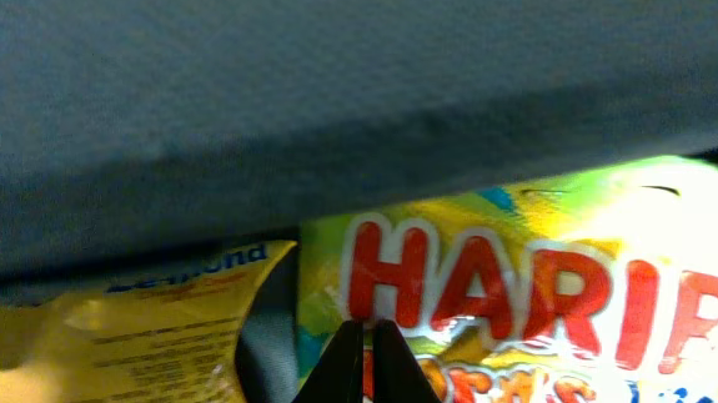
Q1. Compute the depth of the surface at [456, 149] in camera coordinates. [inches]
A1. ~3.2 in.

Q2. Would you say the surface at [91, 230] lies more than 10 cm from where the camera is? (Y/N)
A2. N.

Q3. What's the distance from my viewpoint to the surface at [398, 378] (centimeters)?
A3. ~6.6 cm.

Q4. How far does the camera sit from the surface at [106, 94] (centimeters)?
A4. ~7.5 cm.

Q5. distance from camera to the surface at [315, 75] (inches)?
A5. ~3.0 in.

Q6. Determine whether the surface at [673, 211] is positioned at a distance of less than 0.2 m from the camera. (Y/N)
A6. Y.

